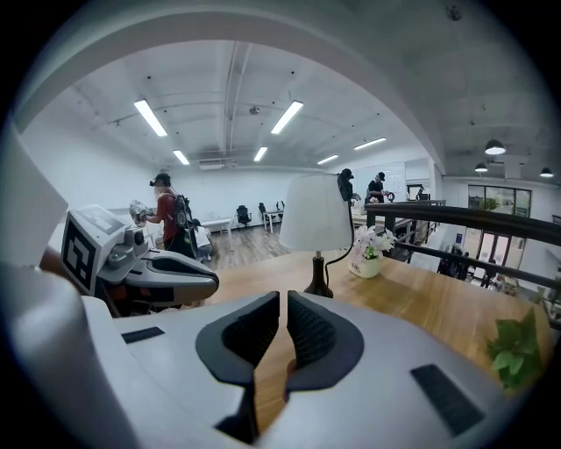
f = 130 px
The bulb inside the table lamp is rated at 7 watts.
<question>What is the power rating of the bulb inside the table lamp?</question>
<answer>The bulb inside the table lamp is rated at 7 watts.</answer>
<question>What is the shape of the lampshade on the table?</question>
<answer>The lampshade is a truncated cone, narrower at the top than at the bottom.</answer>
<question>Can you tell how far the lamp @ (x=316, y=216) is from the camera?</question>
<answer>About 28 cm.</answer>
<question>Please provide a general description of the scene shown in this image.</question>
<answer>The image shows a wide-angle view of a bright indoor workspace with white walls, seen past the dark jaws of a gripper in the foreground. A wooden table holds several items, while people wearing headgear stand further back in the room. Dark railings and large glass doors are visible on the right.</answer>
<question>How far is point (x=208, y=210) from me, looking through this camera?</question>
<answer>About 545 cm.</answer>
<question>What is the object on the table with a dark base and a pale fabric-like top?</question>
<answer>A table lamp.</answer>
